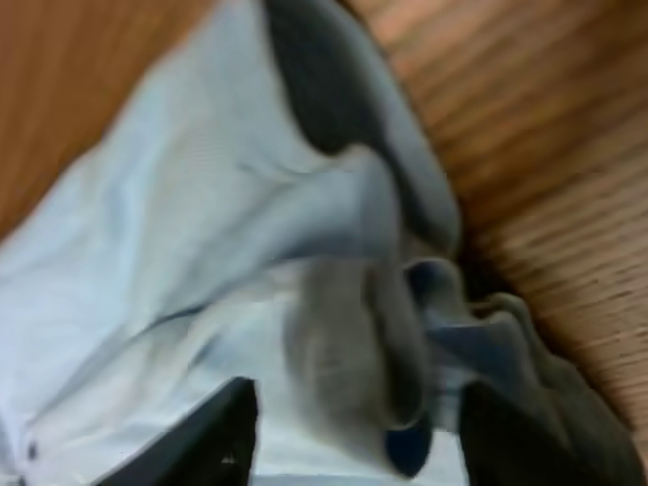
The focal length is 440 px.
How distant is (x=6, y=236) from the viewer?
193 millimetres

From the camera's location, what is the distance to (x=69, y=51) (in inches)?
5.02

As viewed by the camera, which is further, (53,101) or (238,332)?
(53,101)

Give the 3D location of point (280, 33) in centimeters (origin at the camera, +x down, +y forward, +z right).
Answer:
(-4.4, 9.3, -0.9)

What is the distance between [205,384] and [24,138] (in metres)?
0.105

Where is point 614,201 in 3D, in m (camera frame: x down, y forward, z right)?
(-0.009, 0.090, 0.063)

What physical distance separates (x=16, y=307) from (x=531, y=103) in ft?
0.730

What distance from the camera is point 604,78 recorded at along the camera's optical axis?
0.079 meters

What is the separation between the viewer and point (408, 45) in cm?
9.0

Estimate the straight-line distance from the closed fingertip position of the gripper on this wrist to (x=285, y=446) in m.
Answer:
0.038

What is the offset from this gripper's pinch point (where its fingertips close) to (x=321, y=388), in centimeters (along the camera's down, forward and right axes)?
(-0.2, 0.3, -0.7)

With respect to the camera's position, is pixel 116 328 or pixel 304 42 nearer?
pixel 304 42

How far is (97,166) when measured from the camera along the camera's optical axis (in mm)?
137

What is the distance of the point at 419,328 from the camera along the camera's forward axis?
3.81 inches

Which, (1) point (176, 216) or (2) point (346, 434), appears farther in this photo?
(1) point (176, 216)

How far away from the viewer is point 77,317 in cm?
19.7

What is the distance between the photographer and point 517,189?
0.097m

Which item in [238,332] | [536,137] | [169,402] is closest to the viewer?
[536,137]

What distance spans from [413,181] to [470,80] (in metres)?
0.025

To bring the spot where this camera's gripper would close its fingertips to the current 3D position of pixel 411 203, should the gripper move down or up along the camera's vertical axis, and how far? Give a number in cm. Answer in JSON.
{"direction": "up", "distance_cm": 4.4}

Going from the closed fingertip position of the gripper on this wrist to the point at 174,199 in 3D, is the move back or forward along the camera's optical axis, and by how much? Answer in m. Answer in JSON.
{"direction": "forward", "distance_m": 0.035}

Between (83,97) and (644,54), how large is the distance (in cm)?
14.4

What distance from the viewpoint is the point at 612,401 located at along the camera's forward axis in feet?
0.396

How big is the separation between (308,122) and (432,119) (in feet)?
0.092

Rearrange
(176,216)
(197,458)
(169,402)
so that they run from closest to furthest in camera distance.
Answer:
1. (197,458)
2. (176,216)
3. (169,402)

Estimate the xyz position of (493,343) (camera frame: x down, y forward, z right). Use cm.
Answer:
(2.4, 10.1, 4.0)

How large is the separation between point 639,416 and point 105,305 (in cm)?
19.1
